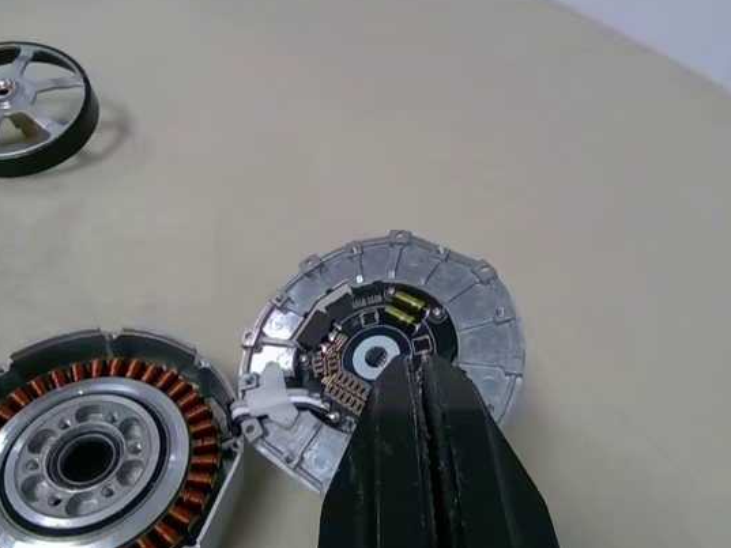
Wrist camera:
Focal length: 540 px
> Checking: how far is the spot at pixel <353, 276> from my camera right now (meters)?
0.177
> What's the as-the-crow-flies distance from the spot at pixel <124, 437> to the spot at pixel <353, 276> (meters)?
0.084
> please estimate depth for the spot at pixel <70, 189>
In meters, please.
0.267
